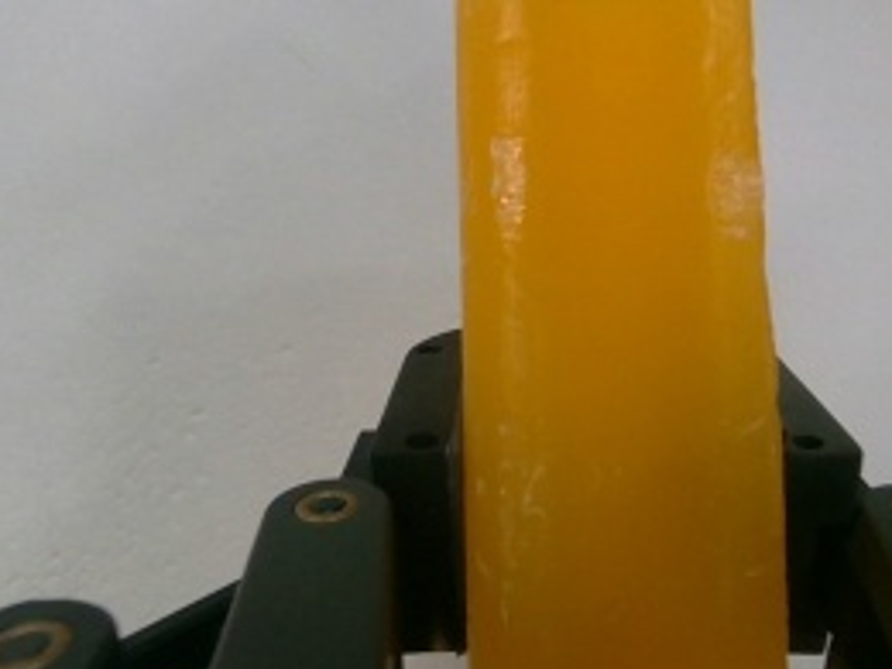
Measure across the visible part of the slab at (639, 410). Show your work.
Physical size ≈ 3.2 cm
Opposite edges: (463, 417), (775, 406)
Apparent size = sqrt((775 - 463)^2 + (417 - 406)^2) = 312 px
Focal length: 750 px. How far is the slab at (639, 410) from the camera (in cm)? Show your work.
Depth = focal length * physical size / apparent size = 750 * 3.2 / 312 = 7.7 cm
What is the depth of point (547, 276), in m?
0.08
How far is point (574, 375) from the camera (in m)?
0.07
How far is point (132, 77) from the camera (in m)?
0.18
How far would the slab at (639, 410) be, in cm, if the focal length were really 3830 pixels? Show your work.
Depth = focal length * physical size / apparent size = 3830 * 3.2 / 312 = 39.3 cm
